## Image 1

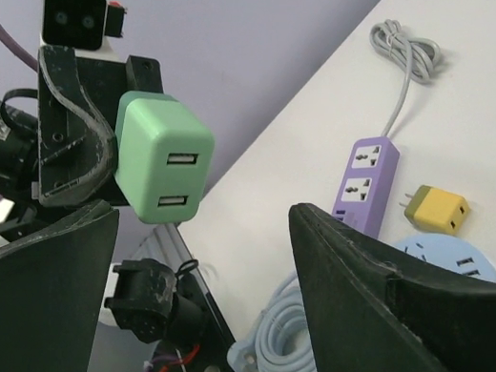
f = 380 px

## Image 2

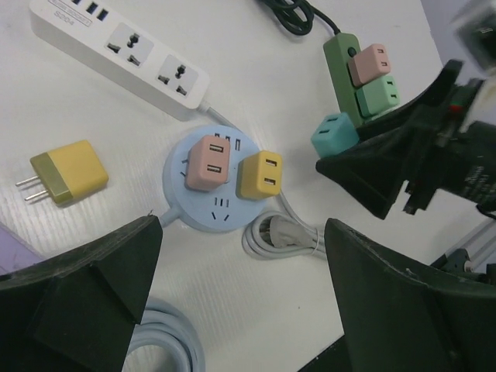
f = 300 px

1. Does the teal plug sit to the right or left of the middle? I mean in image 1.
left
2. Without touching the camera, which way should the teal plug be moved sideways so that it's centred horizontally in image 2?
left
